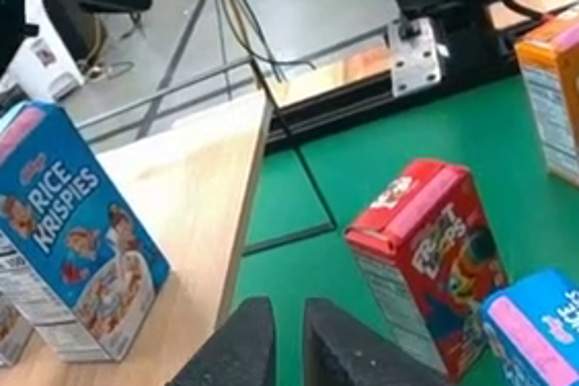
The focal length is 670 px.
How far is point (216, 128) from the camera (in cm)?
51.9
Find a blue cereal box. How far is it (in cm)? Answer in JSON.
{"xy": [50, 233], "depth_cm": 32.3}
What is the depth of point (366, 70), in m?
0.778
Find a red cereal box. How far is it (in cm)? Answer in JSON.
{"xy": [419, 237], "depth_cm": 37.1}
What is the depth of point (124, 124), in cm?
340.7
